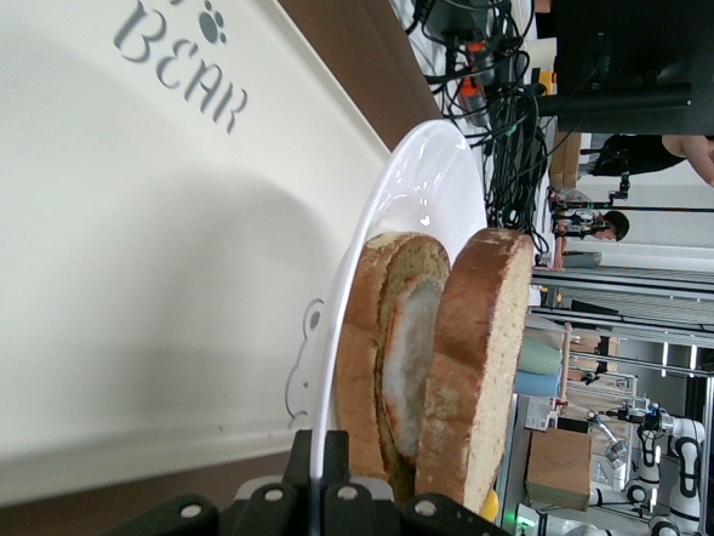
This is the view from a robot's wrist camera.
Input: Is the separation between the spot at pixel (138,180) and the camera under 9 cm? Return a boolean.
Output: False
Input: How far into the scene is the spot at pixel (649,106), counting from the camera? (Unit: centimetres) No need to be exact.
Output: 86 cm
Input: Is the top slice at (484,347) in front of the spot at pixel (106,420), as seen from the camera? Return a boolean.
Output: True
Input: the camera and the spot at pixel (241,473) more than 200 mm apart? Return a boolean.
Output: True
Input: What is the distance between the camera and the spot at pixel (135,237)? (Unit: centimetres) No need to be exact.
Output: 21 cm
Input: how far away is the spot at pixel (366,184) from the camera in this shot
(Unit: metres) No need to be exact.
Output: 0.43 m
